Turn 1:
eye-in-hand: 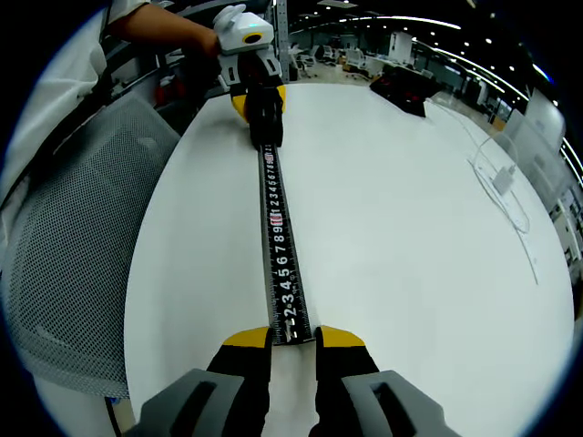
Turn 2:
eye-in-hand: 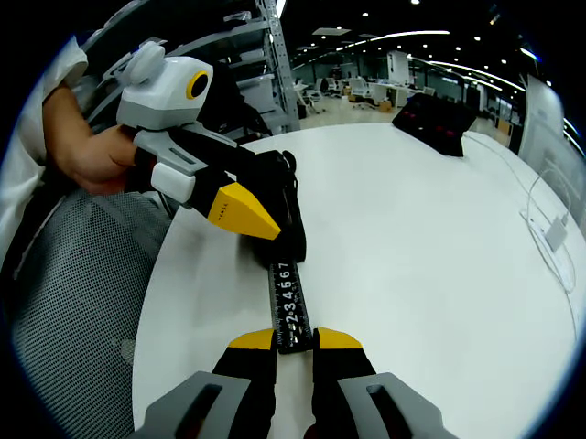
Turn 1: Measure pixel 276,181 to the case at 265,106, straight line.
11.1 centimetres.
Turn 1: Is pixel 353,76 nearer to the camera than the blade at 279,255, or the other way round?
The blade at 279,255.
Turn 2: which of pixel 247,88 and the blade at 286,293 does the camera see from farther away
Pixel 247,88.
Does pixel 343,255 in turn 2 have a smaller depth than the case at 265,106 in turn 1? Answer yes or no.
Yes.
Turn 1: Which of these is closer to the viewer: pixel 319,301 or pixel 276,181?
Pixel 319,301.
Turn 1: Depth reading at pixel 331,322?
12.6 centimetres.
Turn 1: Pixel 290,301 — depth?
12.2 centimetres.
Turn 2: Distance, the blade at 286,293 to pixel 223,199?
7.8 centimetres.
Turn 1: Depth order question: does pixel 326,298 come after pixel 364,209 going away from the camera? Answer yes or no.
No.
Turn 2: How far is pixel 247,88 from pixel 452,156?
94.3 centimetres.
